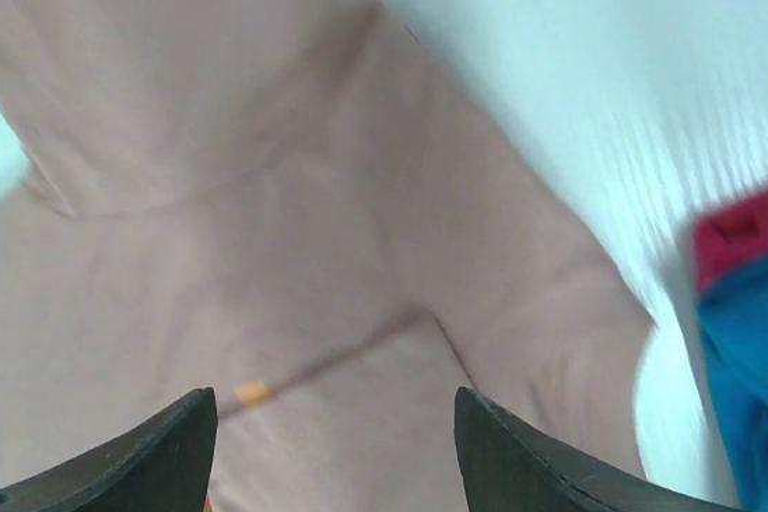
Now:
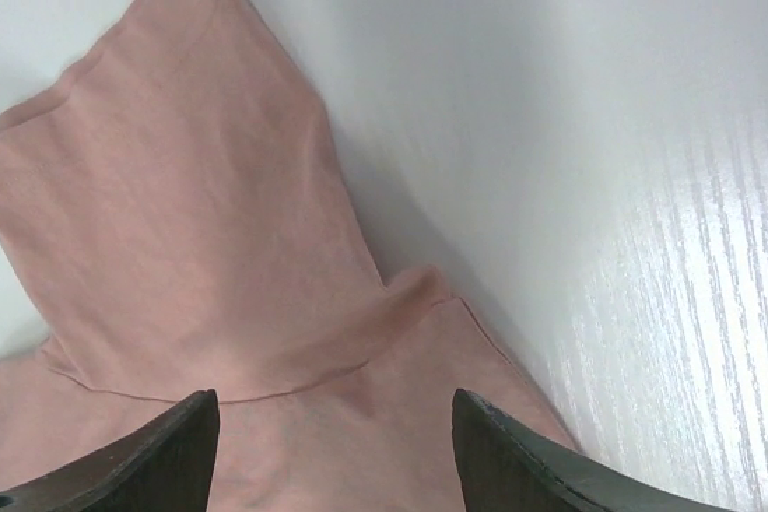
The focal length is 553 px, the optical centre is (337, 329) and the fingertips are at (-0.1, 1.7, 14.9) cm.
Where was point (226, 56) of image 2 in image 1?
out of view
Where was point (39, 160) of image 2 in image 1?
out of view
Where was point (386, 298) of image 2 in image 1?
[335, 39]
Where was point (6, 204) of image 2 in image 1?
out of view
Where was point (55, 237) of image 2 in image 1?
[26, 53]
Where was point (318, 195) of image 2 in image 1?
out of view
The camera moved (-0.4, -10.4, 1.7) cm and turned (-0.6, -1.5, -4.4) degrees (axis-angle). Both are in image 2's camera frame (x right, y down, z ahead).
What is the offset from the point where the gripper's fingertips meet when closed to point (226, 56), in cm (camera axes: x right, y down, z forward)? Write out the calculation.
Same point in image 1: out of view, so can't triangulate
Depth by eye ≈ 20.4 cm
Right of the camera = (x - centre x) × depth / focal length = (226 - 337) × 20.4 / 553 = -4.1 cm
Down from the camera = (y - centre y) × depth / focal length = (56 - 329) × 20.4 / 553 = -10.1 cm
Offset = (right, down, depth) - fingertips = (-4.1, -10.1, 20.4) - (-0.1, 1.7, 14.9) = (-4.0, -11.8, 5.5) cm
If I closed now, would that point be between the fingertips? no
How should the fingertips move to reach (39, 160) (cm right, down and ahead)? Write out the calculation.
Same point in image 1: out of view, so can't triangulate
Depth by eye ≈ 23.9 cm
Right of the camera = (x - centre x) × depth / focal length = (39 - 337) × 23.9 / 553 = -12.9 cm
Down from the camera = (y - centre y) × depth / focal length = (160 - 329) × 23.9 / 553 = -7.3 cm
Offset = (right, down, depth) - fingertips = (-12.9, -7.3, 23.9) - (-0.1, 1.7, 14.9) = (-12.8, -9.0, 9.0) cm
If I closed now, would that point be between the fingertips? no
